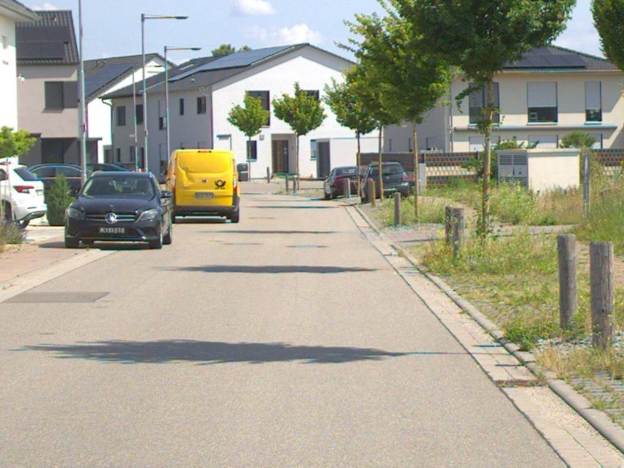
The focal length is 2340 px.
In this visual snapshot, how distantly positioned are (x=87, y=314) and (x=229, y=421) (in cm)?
994

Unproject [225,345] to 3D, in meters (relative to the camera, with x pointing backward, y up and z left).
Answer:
(-19.96, -0.94, 0.73)

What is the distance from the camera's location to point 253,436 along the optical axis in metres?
13.3

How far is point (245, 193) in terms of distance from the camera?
6330cm

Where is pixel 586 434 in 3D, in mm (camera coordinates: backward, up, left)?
(-13373, -1137, -1566)

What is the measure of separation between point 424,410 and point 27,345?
6061 mm

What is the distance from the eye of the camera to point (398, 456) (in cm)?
1232

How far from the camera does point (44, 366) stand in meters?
17.8

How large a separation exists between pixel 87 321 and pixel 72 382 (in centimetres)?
615

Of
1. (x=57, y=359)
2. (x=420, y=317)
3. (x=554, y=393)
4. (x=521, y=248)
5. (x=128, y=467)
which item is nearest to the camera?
(x=128, y=467)

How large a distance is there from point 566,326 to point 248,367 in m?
3.56

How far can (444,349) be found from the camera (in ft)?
63.9

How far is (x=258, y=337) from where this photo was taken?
20816mm

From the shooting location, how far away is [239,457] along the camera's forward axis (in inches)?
482

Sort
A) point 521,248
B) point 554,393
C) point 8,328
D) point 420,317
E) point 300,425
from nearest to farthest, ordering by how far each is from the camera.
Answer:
point 300,425 < point 554,393 < point 8,328 < point 420,317 < point 521,248

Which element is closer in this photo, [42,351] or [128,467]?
[128,467]

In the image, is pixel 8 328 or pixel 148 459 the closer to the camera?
pixel 148 459

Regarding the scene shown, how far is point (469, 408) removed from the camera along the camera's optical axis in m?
15.0

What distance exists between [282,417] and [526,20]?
789 inches

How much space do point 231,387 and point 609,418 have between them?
10.3ft

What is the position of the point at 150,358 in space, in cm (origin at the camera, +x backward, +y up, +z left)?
(-1859, -98, 127)

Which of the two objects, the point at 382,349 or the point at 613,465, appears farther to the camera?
the point at 382,349

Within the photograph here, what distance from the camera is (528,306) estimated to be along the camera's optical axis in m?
24.4
